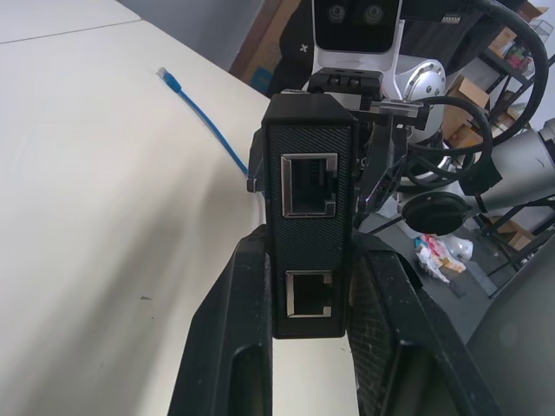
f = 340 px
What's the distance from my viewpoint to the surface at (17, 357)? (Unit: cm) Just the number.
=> 15.0
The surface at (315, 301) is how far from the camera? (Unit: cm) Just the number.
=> 8.7
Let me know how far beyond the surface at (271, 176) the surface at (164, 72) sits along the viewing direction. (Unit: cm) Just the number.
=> 36.9
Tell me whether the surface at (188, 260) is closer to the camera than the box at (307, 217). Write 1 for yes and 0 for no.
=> 0
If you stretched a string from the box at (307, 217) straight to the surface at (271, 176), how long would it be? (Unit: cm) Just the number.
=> 1.3
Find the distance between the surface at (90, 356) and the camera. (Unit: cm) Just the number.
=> 16.7
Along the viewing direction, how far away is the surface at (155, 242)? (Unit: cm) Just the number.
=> 24.2
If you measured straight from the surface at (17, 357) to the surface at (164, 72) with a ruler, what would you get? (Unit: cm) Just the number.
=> 39.0
